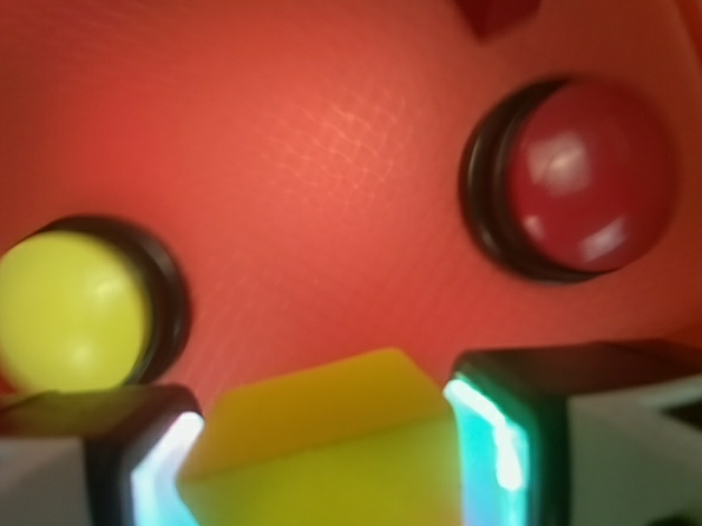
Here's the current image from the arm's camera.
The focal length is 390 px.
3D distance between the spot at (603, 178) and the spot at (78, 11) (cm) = 23.6
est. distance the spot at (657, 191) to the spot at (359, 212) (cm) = 11.8
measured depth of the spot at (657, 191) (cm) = 14.7
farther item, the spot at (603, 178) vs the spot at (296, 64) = spot at (296, 64)
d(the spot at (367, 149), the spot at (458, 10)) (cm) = 7.3
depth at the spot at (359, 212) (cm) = 17.7
